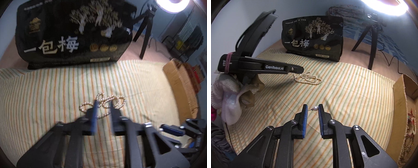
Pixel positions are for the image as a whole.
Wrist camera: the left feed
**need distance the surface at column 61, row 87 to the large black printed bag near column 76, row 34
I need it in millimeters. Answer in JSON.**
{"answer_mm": 99}

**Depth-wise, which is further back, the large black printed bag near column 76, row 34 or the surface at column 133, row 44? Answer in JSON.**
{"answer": "surface at column 133, row 44"}

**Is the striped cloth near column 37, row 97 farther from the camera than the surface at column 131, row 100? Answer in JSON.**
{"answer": false}

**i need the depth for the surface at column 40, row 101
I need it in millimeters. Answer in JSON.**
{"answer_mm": 111}

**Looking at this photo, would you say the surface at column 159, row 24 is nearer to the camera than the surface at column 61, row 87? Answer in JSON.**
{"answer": false}

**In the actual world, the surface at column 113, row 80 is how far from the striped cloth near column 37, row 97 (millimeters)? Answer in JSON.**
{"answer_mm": 162}

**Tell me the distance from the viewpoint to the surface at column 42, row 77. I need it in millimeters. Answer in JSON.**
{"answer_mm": 129}

